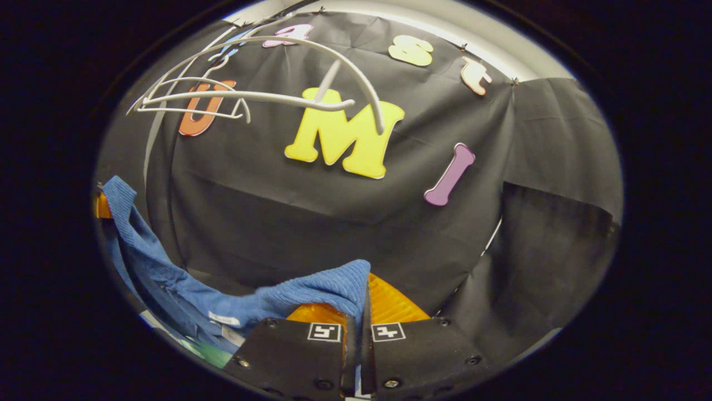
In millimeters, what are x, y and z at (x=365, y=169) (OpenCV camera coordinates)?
(27, -131, 572)

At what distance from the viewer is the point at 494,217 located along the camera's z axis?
2.174 ft

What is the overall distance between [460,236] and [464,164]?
1.167ft

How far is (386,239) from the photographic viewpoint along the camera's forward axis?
66.5 cm

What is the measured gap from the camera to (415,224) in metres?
0.66

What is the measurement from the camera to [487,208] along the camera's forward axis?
2.127 ft

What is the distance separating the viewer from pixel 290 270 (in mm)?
670

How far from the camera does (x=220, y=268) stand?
0.61 m

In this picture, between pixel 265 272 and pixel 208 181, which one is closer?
pixel 208 181

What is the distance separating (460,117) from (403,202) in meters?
0.46

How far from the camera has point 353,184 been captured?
591 mm

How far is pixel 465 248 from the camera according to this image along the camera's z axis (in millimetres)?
703

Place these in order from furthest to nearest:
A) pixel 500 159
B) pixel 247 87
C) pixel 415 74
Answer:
pixel 500 159 → pixel 415 74 → pixel 247 87

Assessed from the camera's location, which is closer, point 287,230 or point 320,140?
point 320,140

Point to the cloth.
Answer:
(183, 283)

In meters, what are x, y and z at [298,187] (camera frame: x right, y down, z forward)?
(-0.196, -0.066, 0.576)

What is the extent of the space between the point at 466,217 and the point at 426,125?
1.492ft

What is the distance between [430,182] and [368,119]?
0.33 metres
